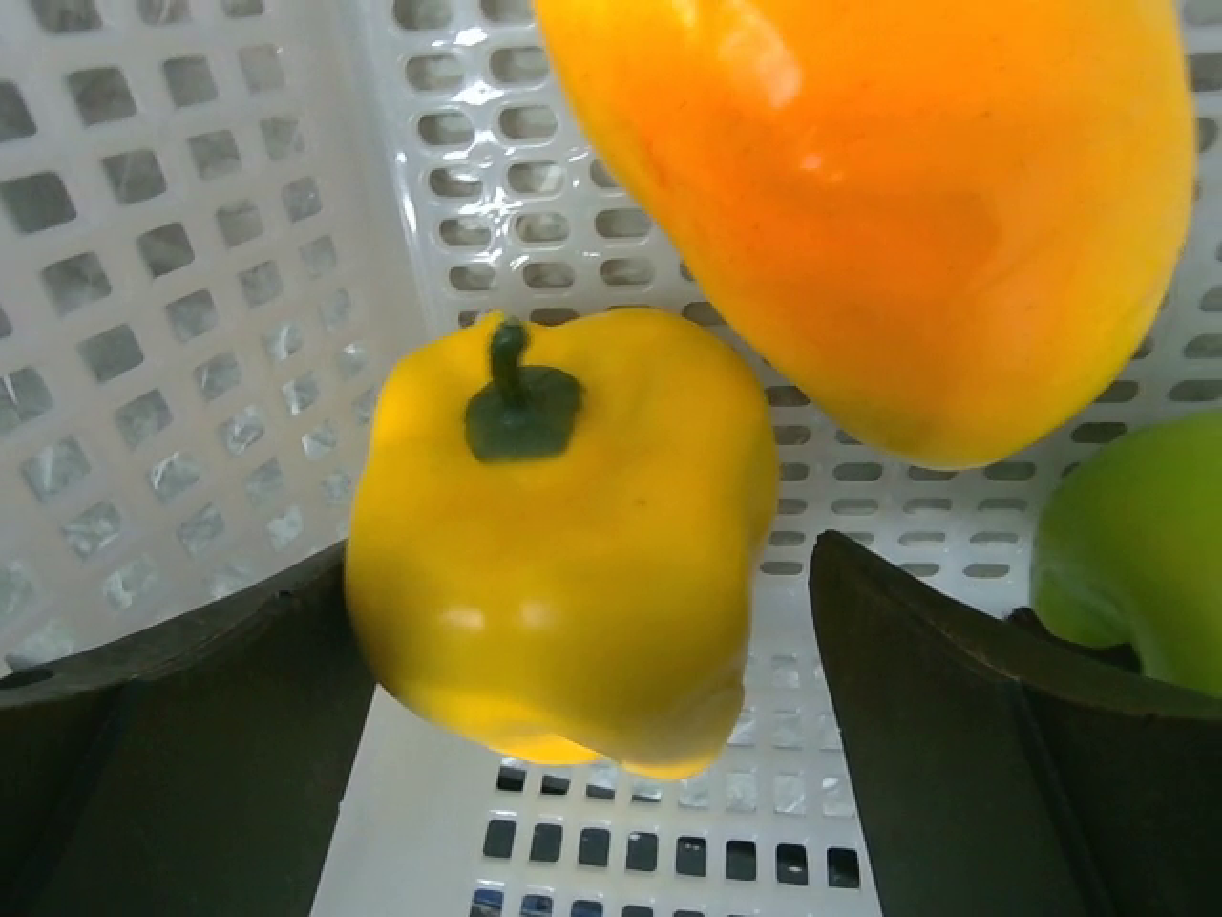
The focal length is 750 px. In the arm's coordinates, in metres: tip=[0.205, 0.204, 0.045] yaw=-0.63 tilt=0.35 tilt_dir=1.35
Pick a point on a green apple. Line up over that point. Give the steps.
Green apple: pixel (1138, 556)
Spot straight below the gripper: (599, 547)
Offset right in the picture: about 0.087 m
Offset up in the picture: about 0.021 m
Picture right, in the arm's axes = (cos(yaw), sin(yaw)) = (cos(-0.63), sin(-0.63)) = (0.808, -0.589)
Picture up, in the arm's axes = (-sin(yaw), cos(yaw)) = (0.589, 0.808)
Move = offset right * picture right + offset up * picture up = 0.087 * (0.808, -0.589) + 0.021 * (0.589, 0.808) = (0.083, -0.034) m
Target = tip + move = (0.205, 0.204) + (0.083, -0.034) = (0.288, 0.170) m
Length of the move = sqrt(0.083^2 + (-0.034)^2) = 0.090 m
Lined up to begin with (within 0.02 m)? 0.090 >= 0.02, so no
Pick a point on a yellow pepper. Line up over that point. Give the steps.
Yellow pepper: pixel (564, 526)
Spot straight below the gripper: (599, 547)
Offset right in the picture: about 0.002 m
Offset up in the picture: about 0.029 m
Picture right, in the arm's axes = (cos(yaw), sin(yaw)) = (cos(-0.63), sin(-0.63)) = (0.808, -0.589)
Picture up, in the arm's axes = (-sin(yaw), cos(yaw)) = (0.589, 0.808)
Move = offset right * picture right + offset up * picture up = 0.002 * (0.808, -0.589) + 0.029 * (0.589, 0.808) = (0.019, 0.022) m
Target = tip + move = (0.205, 0.204) + (0.019, 0.022) = (0.224, 0.226) m
Length of the move = sqrt(0.019^2 + 0.022^2) = 0.029 m
Lined up to begin with (within 0.02 m)? 0.029 >= 0.02, so no
